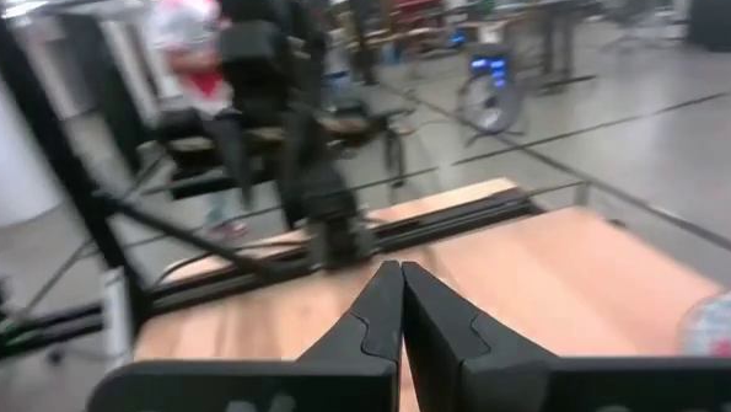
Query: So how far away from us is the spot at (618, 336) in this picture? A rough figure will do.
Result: It's about 12 in away.
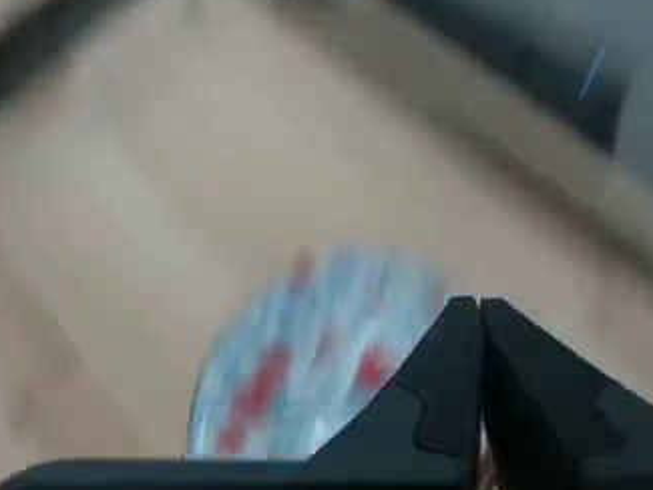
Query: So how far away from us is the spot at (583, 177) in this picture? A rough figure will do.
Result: It's about 19 in away.
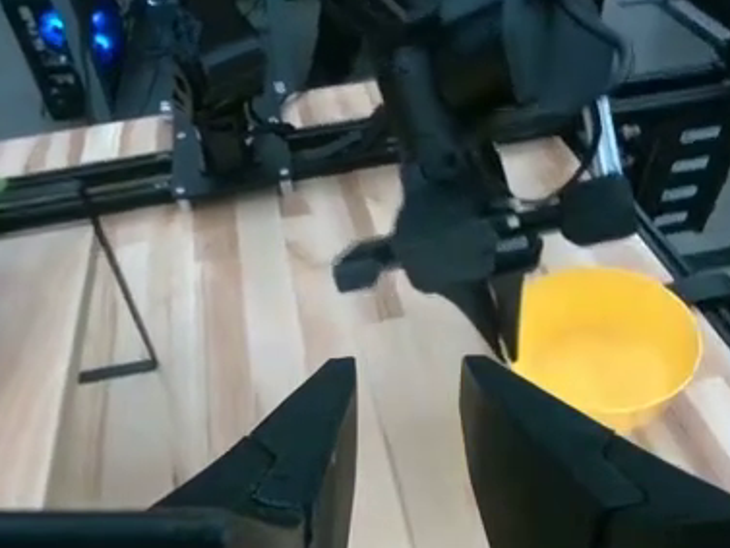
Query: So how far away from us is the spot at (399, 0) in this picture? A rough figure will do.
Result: It's about 13 in away.
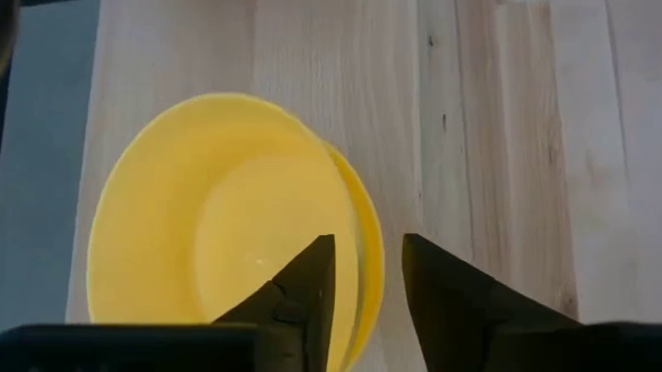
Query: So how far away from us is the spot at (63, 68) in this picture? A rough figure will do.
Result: It's about 59 in away.
